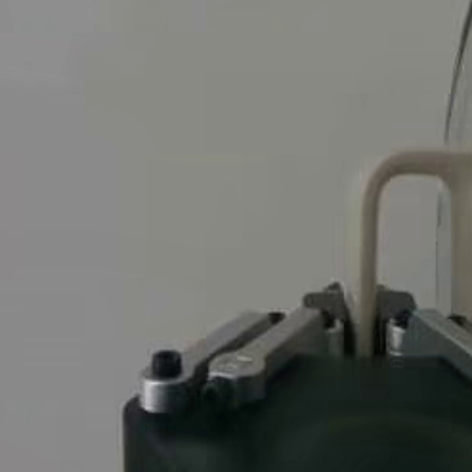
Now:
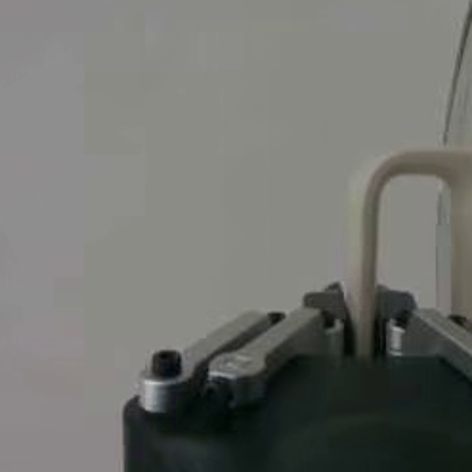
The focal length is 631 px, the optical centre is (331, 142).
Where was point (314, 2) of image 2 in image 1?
out of view
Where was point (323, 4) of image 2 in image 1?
out of view
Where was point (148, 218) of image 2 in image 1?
out of view
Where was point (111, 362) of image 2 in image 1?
[89, 34]
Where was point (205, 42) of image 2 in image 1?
out of view
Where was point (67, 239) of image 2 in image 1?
out of view
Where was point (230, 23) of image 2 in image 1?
out of view
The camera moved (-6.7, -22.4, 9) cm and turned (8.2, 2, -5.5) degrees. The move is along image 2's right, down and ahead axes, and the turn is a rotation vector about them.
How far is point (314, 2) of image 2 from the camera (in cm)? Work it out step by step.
Same point in image 1: out of view, so can't triangulate
Estimated depth: about 53.3 cm
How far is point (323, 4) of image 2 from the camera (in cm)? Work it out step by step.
Same point in image 1: out of view, so can't triangulate
Estimated depth: about 53.3 cm
